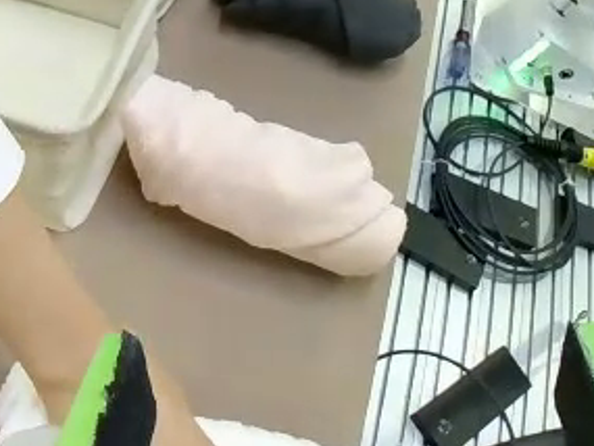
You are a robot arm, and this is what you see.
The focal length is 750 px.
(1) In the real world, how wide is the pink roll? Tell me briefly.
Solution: The width of the pink roll is 0.093 metres.
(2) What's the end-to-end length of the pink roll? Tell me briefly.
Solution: Physically, the pink roll is about 0.228 metres in length.
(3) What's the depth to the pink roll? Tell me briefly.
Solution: Along the camera's viewing axis, the pink roll is 0.569 metres out.
